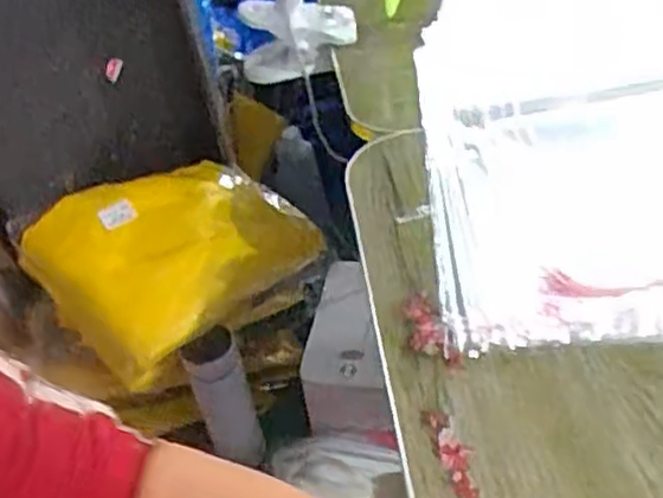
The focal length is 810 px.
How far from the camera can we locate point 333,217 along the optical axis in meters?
1.257

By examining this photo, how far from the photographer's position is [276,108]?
1.181m

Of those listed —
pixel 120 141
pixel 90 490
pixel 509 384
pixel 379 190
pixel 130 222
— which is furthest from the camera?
pixel 120 141

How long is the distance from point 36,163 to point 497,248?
2.002 feet

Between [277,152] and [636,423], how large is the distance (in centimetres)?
83.7

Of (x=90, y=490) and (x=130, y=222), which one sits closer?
(x=90, y=490)

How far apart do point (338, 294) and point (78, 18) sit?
464 millimetres

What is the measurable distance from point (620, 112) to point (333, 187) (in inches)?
22.17

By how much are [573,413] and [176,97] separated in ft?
2.277

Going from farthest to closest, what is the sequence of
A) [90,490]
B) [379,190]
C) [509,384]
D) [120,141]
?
[120,141] > [379,190] > [509,384] > [90,490]

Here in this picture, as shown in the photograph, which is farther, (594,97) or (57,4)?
(57,4)

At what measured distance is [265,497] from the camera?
34.7cm

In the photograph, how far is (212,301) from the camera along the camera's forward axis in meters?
0.913

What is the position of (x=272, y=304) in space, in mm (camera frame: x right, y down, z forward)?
(-70, 66, 969)

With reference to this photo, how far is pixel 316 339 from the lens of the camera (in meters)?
1.031

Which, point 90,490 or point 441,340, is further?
point 441,340

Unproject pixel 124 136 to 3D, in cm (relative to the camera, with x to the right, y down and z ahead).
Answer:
(-26.5, -14.4, 104.1)

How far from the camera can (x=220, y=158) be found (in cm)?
105.7

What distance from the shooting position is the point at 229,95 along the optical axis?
1.183 metres

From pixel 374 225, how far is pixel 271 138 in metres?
0.606

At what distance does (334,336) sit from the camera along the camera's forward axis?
100.1cm

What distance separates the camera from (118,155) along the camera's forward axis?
104.9 centimetres

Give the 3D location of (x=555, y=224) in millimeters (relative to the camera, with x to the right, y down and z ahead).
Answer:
(218, -24, 779)
